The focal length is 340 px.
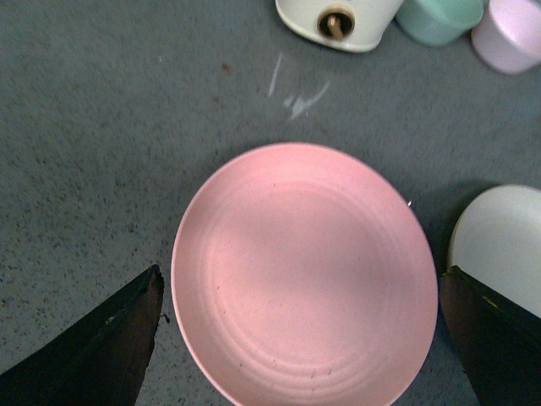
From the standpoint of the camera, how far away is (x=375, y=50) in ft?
1.410

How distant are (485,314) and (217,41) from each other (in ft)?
1.222

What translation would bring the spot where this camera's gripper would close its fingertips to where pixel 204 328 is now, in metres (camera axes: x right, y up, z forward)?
(-0.057, -0.067, 0.146)

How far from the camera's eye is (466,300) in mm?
89

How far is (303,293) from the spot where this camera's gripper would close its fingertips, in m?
0.190

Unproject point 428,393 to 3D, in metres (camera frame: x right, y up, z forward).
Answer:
(0.132, -0.155, 0.278)

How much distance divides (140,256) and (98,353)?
0.210 m

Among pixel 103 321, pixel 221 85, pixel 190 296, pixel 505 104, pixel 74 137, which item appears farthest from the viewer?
pixel 505 104

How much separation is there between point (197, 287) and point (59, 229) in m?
0.116

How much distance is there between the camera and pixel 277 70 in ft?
1.232

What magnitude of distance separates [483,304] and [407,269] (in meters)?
0.235

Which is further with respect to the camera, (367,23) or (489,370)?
(367,23)

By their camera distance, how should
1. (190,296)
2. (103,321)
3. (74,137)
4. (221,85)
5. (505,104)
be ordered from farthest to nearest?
(505,104)
(221,85)
(74,137)
(190,296)
(103,321)

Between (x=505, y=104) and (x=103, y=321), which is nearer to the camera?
(x=103, y=321)

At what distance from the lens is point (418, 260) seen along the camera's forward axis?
304 millimetres

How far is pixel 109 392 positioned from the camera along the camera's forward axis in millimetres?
73

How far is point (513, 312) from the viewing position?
0.078 m

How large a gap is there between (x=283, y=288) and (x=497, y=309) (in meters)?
0.211

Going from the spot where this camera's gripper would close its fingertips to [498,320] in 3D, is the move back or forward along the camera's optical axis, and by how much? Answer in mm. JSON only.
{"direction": "back", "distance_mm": 24}

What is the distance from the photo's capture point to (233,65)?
14.27 inches

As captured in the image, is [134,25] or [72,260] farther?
[134,25]

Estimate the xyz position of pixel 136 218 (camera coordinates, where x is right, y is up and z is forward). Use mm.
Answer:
(-110, -9, 276)

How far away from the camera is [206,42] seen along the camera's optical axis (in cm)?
36.5

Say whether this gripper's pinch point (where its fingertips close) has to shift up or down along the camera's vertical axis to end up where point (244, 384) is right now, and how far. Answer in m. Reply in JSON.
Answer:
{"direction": "down", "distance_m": 0.104}

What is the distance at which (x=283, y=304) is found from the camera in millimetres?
276

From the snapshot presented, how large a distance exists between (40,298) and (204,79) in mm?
244

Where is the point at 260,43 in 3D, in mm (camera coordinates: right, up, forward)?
(-11, 188, 385)
